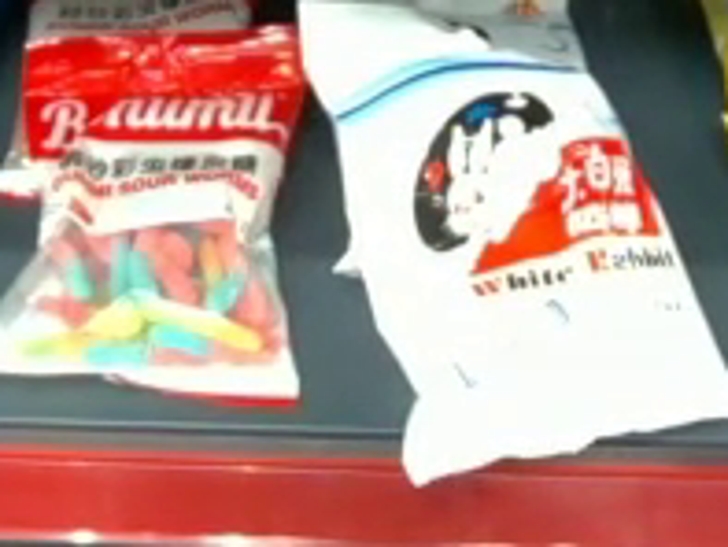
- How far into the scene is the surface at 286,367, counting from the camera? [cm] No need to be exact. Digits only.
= 45
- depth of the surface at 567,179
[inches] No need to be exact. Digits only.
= 18
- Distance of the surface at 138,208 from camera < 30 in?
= Yes.
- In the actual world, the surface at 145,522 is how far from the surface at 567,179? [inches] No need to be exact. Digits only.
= 8
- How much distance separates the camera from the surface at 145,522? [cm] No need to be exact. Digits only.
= 43
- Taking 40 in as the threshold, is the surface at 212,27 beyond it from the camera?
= No.
